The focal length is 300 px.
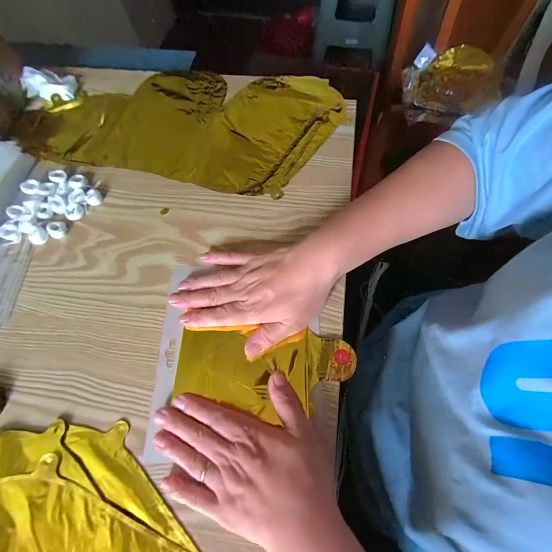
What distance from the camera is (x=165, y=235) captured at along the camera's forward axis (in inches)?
14.35

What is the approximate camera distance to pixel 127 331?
0.324 metres

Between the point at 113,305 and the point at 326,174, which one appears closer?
the point at 113,305

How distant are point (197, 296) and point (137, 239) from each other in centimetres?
11.6

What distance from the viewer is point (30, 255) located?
365 mm

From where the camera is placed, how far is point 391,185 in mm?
282

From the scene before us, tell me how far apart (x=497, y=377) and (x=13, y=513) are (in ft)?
1.298

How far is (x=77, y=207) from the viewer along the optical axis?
1.255ft

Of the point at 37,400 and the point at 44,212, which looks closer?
the point at 37,400

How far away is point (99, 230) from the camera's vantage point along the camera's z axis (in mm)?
375

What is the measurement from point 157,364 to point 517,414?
29.4cm

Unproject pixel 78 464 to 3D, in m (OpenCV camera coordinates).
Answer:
(-0.180, 0.172, 0.280)

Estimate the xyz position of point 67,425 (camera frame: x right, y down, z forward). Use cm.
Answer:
(-19.9, 14.3, 29.3)

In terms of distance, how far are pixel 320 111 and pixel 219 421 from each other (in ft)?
1.336

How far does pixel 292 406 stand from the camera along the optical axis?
0.876 ft

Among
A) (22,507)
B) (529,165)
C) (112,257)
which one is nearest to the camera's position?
(529,165)

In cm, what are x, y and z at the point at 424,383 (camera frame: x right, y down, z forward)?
(14.7, 10.7, 29.8)

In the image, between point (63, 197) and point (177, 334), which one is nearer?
point (177, 334)

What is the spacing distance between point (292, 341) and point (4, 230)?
0.375m

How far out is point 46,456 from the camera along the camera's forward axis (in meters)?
0.279

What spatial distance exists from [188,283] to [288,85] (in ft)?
1.099

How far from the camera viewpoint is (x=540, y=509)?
0.479 ft

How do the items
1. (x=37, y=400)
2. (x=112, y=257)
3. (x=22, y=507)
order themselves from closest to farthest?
(x=22, y=507), (x=37, y=400), (x=112, y=257)
